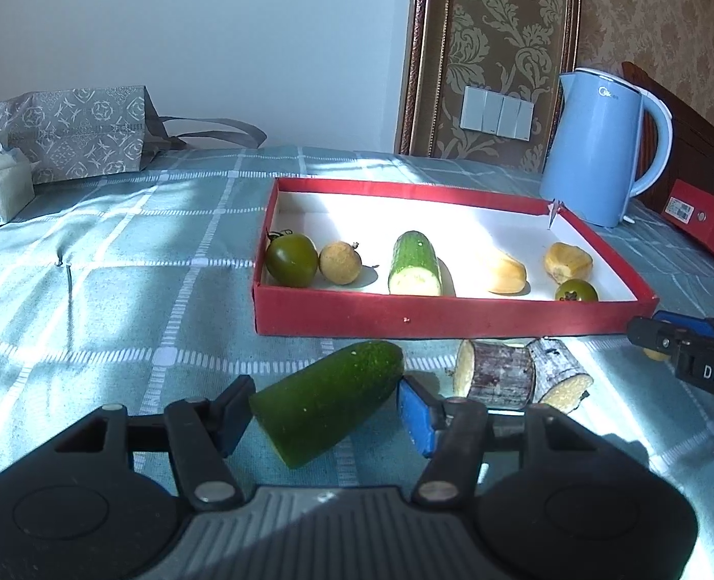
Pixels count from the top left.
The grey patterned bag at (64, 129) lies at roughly 36 cm from the camera.
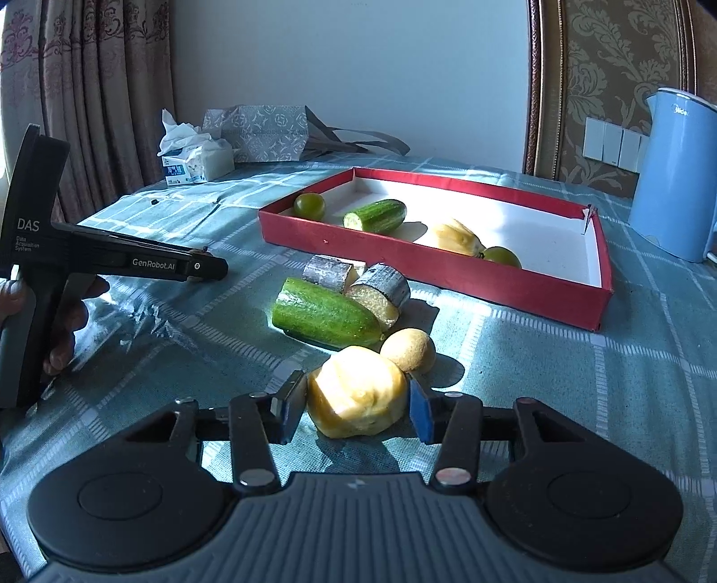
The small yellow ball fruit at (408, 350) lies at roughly 17 cm from the camera.
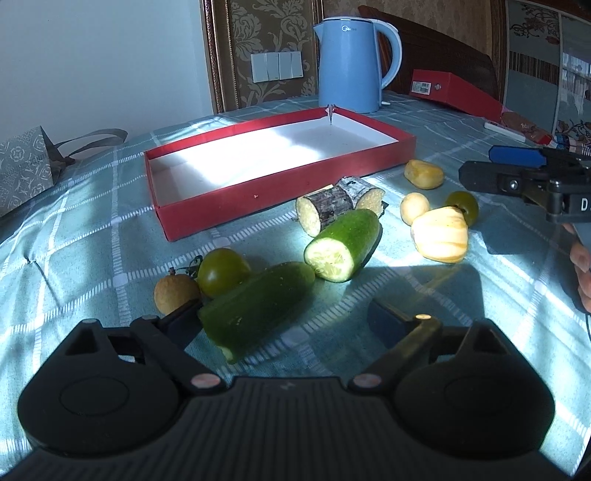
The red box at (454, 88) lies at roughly 59 cm from the camera.
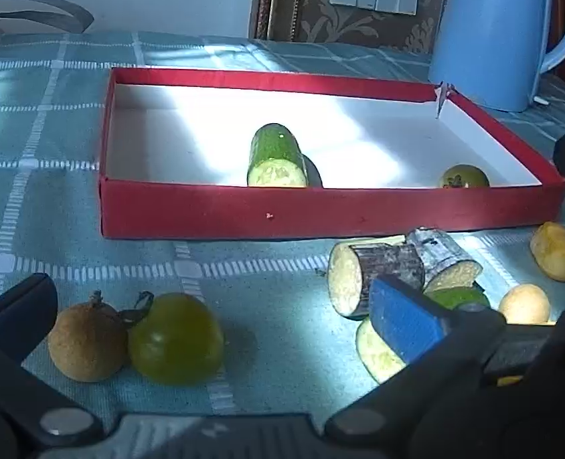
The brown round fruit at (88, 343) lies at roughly 16 cm from the camera.
